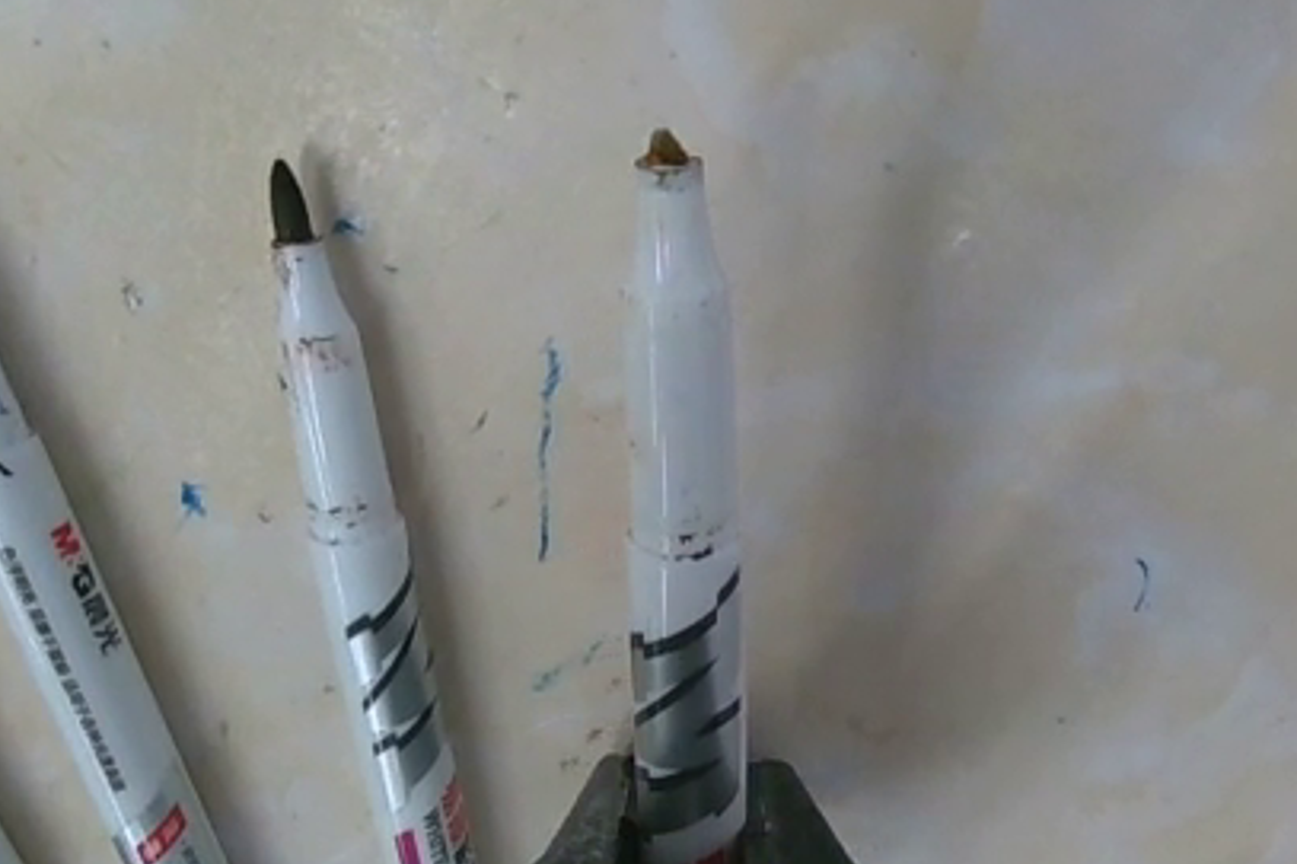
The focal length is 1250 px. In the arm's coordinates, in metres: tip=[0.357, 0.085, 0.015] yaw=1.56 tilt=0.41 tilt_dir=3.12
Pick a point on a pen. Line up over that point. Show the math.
Pen: at (46, 572)
Going straight down, the gripper lands at: (710, 766)
Error right in the image ≈ -0.069 m
Error up in the image ≈ 0.029 m
Image right, in the arm's axes = (cos(yaw), sin(yaw)) = (cos(1.56), sin(1.56)) = (0.011, 1.000)
Image up, in the arm's axes = (-sin(yaw), cos(yaw)) = (-1.000, 0.011)
Move = error right × image right + error up × image up = -0.069 × (0.011, 1.000) + 0.029 × (-1.000, 0.011) = (-0.030, -0.069) m
Target = tip + move = (0.357, 0.085) + (-0.030, -0.069) = (0.327, 0.016) m
Length of the move = √((-0.030)² + (-0.069)²) = 0.075 m
Already lined up (within 0.02 m)? 0.075 ≥ 0.02, so no
